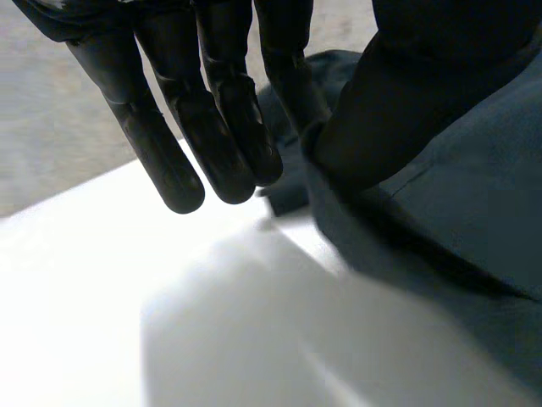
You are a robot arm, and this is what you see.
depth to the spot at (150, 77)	0.545 m.
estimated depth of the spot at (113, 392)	0.149 m.
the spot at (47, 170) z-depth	0.526 m.
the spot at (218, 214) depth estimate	0.271 m.
